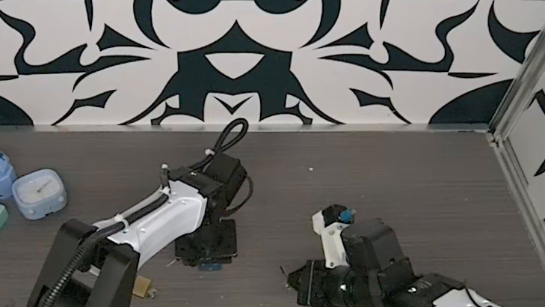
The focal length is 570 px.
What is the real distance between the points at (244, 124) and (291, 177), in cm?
26.9
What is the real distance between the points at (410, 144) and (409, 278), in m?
0.659
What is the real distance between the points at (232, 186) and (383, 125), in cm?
57.8
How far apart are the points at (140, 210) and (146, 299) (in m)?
0.363
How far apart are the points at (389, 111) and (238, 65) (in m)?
0.367
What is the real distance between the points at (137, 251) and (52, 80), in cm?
70.4
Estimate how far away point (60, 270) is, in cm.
59.8
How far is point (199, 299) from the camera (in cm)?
98.7
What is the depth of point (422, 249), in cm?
71.3
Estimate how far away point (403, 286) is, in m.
0.701
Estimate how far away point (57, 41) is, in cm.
111.9
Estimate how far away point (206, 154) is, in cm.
87.7
